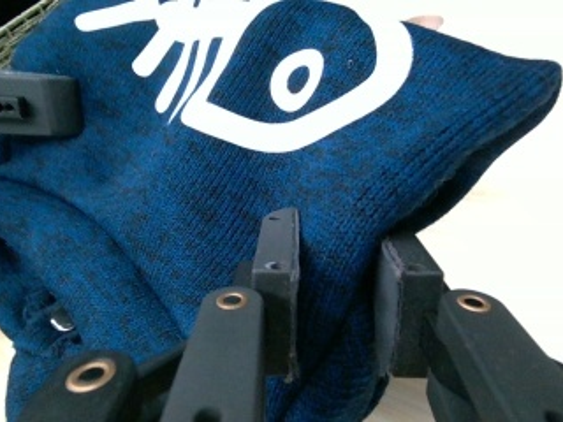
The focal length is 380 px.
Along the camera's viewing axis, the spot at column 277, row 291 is seventy-one millimetres out.
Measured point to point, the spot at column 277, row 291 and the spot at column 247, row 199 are fifty-five millimetres apart.
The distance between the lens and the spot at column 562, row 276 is one hundred seventy-one millimetres.
